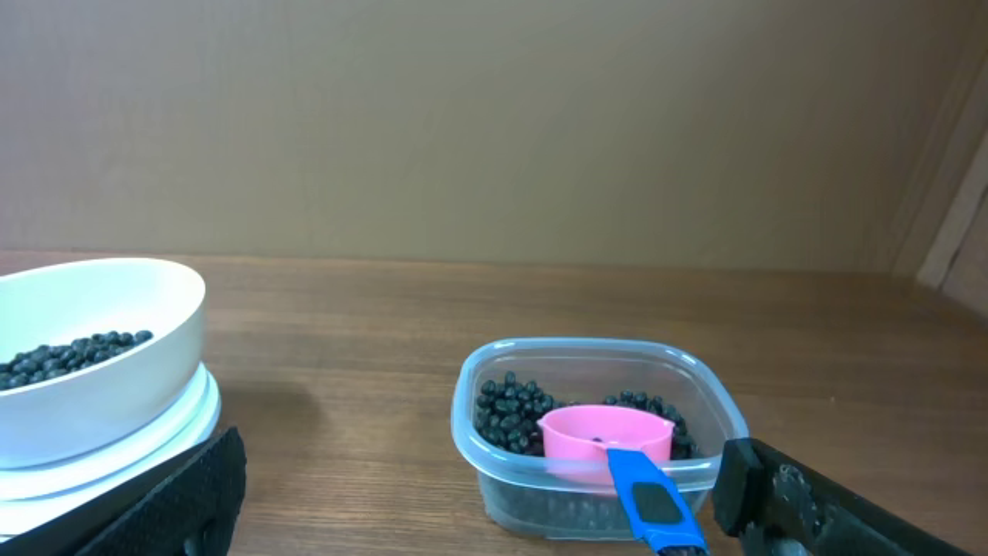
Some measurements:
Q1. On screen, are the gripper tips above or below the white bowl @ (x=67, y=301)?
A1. In the camera image, the gripper tips are below the white bowl @ (x=67, y=301).

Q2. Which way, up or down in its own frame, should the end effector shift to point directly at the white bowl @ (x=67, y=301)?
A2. To aim directly at the white bowl @ (x=67, y=301), the end effector must shift, in its own frame, down.

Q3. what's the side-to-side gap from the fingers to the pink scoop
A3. The lateral move that lines the hand up with the pink scoop is 4.3 cm to the right.

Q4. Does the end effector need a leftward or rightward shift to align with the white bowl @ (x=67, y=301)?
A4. Relative to my fingers, the white bowl @ (x=67, y=301) is on my left.

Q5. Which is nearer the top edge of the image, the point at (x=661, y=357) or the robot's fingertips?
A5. The point at (x=661, y=357) is closer to the top edge than the robot's fingertips.

